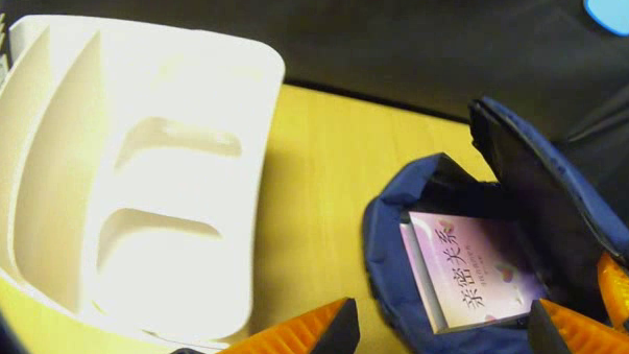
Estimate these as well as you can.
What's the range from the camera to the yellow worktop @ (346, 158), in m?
0.480
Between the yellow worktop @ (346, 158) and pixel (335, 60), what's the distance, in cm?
16.9
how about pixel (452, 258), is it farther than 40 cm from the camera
No
